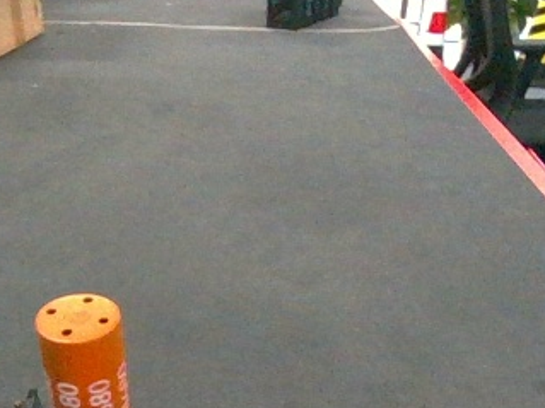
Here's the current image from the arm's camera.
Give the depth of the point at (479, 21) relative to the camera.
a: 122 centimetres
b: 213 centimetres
b: 213 centimetres
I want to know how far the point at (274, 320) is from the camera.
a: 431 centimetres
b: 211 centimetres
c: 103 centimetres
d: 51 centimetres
d: 51 centimetres
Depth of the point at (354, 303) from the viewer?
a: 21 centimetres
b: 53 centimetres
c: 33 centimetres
b: 53 centimetres
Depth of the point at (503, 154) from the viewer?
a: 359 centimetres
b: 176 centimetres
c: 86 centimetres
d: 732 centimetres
c: 86 centimetres
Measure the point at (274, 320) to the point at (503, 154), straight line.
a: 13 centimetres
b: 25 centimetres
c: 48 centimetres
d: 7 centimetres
c: 48 centimetres
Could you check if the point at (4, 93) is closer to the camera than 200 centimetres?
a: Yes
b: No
a: Yes
